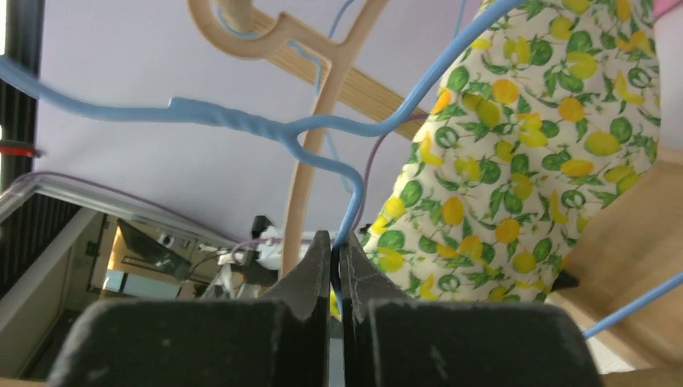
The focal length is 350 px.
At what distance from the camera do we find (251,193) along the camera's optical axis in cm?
97.7

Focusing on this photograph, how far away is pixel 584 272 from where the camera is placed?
499 millimetres

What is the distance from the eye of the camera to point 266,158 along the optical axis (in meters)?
0.92

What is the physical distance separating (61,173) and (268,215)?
0.54 meters

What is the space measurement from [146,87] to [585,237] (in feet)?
2.97

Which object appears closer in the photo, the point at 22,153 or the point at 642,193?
the point at 642,193

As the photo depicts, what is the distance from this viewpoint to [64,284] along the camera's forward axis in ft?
16.40

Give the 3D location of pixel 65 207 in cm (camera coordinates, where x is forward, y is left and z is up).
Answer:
(432.6, 343.8, -16.0)

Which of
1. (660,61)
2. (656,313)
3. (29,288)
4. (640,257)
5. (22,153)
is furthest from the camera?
(29,288)

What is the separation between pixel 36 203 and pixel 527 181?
5203mm

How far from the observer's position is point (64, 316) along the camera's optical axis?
5162mm

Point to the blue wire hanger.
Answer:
[266,129]

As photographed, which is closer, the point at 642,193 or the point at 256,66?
the point at 642,193

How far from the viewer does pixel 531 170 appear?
0.29m

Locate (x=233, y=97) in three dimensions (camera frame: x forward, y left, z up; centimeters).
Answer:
(81.6, 24.9, 22.9)

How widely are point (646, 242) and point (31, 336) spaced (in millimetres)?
6302

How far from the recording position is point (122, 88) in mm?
779

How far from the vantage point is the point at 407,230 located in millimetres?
273
